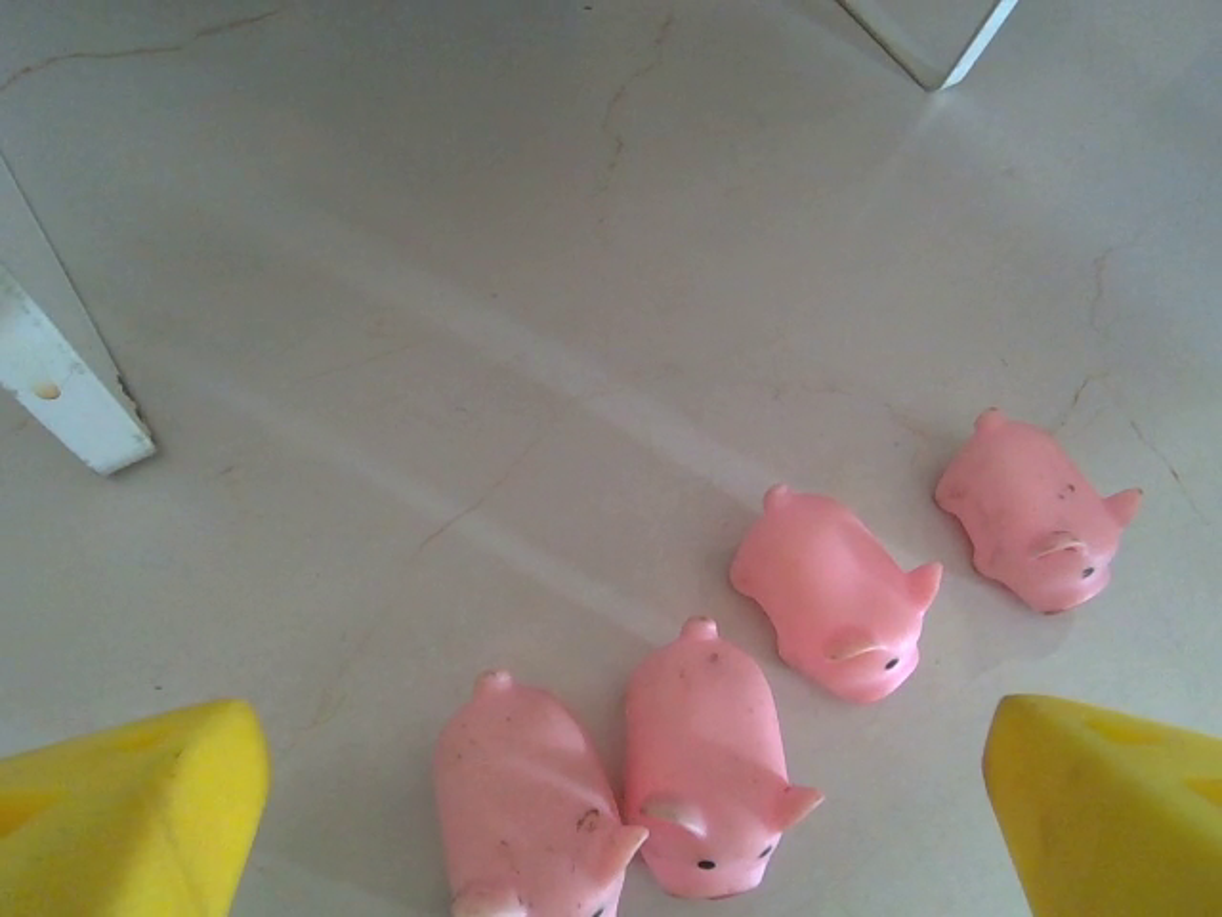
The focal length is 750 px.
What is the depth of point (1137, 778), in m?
0.07
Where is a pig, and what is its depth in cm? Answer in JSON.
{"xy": [537, 839], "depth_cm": 12.2}
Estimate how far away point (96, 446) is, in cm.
14.2
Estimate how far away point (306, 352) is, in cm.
17.7
